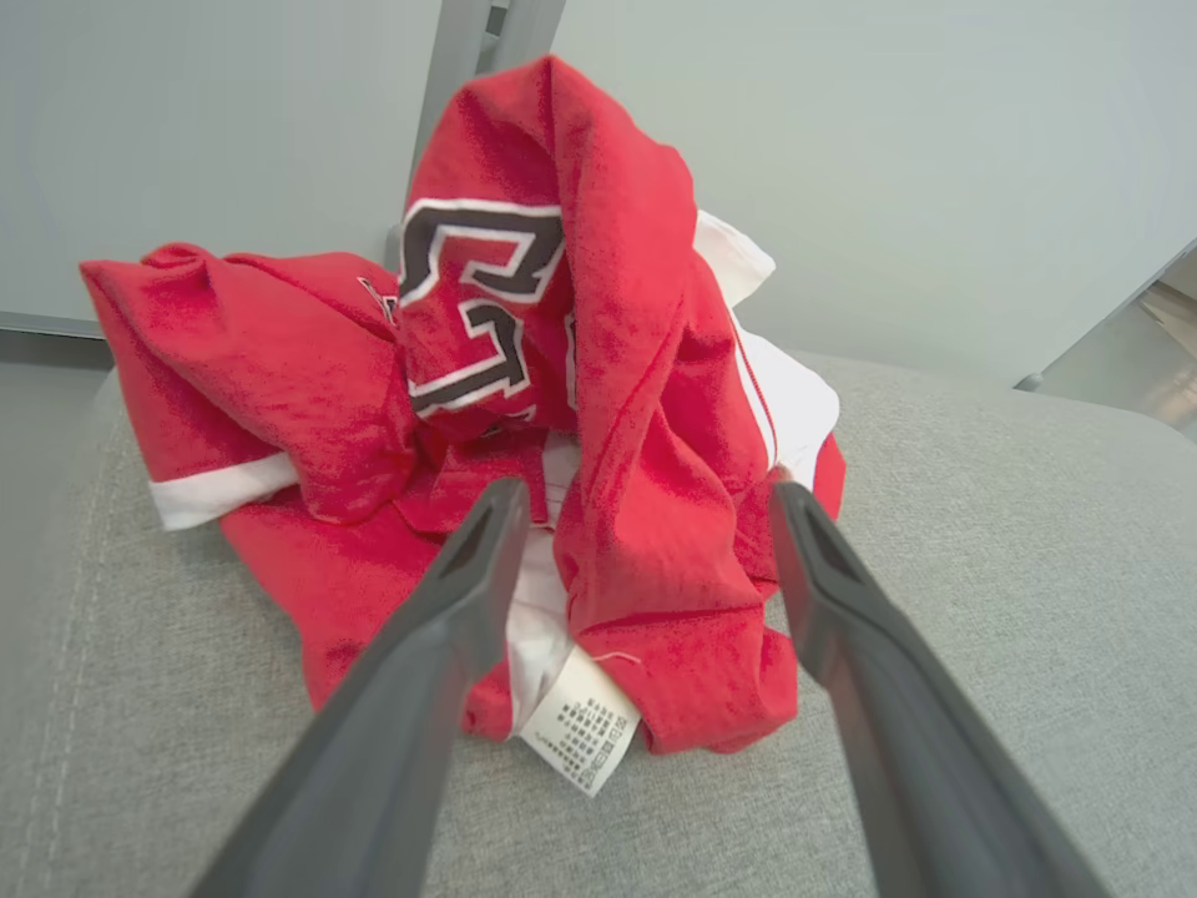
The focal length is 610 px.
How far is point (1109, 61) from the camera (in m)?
0.582
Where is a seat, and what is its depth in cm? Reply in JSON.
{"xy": [1011, 599], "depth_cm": 31.8}
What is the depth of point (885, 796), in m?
0.062
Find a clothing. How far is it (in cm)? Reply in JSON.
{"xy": [601, 312], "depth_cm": 12.0}
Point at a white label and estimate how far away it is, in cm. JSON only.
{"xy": [579, 724], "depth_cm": 15.6}
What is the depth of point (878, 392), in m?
0.435
